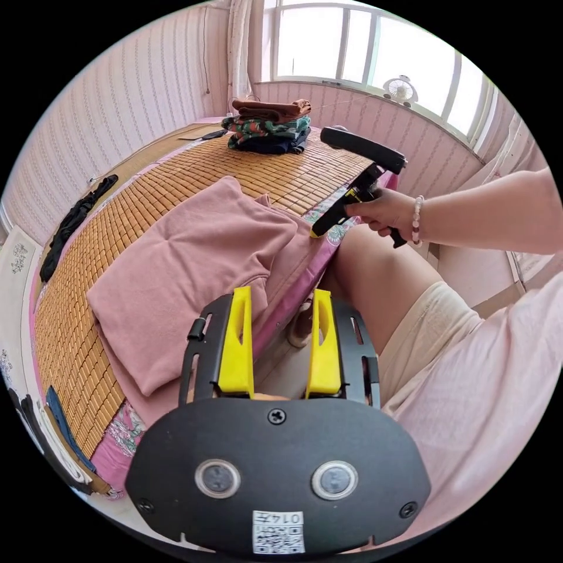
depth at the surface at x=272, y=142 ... 507 mm
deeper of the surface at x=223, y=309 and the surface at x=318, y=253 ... The surface at x=318, y=253
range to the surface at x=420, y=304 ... 190 mm
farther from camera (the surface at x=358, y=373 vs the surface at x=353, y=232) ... The surface at x=353, y=232
